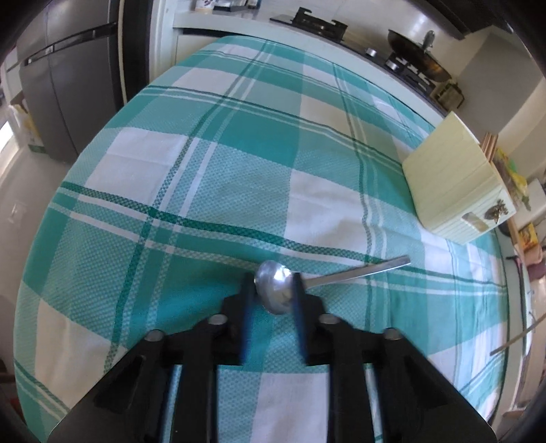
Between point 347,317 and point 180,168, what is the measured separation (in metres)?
0.176

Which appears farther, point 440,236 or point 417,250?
point 440,236

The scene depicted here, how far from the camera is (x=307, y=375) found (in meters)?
0.115

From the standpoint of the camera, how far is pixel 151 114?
175 millimetres

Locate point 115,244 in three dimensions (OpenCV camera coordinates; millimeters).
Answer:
(-107, 13, 116)

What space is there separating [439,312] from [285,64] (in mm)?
483

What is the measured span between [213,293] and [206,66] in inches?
12.99

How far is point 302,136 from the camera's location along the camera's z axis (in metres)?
0.220

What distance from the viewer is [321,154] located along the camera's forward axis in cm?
21.5

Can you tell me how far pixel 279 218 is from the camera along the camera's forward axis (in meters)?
0.163

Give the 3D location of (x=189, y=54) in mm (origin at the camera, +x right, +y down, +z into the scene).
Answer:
(-235, -493, 421)

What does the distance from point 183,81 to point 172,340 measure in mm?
297

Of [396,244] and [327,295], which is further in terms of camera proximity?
[396,244]

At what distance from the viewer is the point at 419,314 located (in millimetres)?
163

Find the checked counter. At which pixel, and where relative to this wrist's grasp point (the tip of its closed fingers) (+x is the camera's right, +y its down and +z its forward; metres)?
[212, 164], offset (-0.049, -0.087, 0.037)

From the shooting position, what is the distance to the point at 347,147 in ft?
0.786

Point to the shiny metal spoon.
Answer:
(307, 281)

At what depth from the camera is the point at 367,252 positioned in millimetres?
174

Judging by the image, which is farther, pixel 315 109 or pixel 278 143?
pixel 315 109
